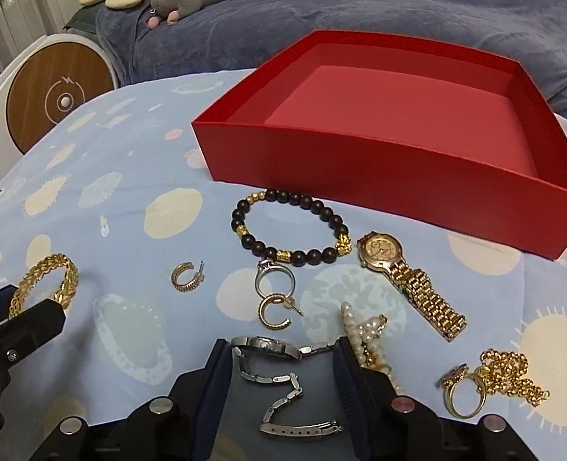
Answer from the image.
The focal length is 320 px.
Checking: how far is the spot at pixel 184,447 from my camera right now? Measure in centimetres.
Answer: I'd say 6 cm.
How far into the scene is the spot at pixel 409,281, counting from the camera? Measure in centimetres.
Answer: 14 cm or so.
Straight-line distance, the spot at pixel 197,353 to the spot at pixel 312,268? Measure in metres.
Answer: Around 0.07 m, point to point.
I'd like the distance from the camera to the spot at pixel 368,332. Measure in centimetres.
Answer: Maybe 13 cm.
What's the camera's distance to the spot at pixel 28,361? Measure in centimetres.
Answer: 14 cm, roughly.
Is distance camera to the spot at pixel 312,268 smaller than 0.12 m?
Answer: Nope
